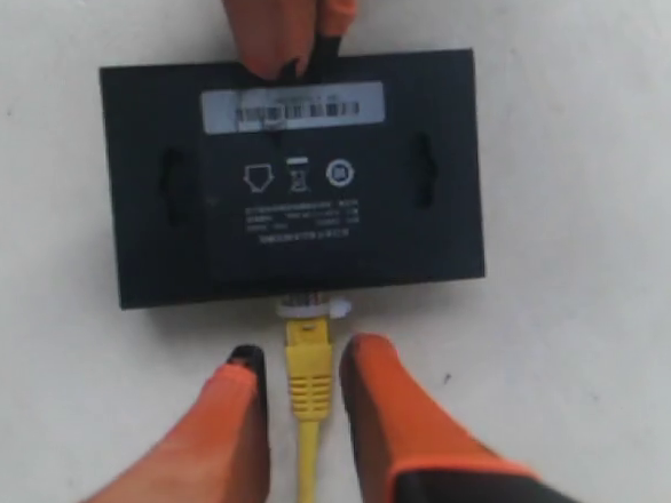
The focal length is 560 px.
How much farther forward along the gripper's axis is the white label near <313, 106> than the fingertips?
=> approximately 1.3 inches
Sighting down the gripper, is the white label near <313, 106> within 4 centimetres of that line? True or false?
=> false
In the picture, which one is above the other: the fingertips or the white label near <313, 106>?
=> the white label near <313, 106>
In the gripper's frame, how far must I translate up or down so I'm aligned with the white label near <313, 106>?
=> 2.2 inches up
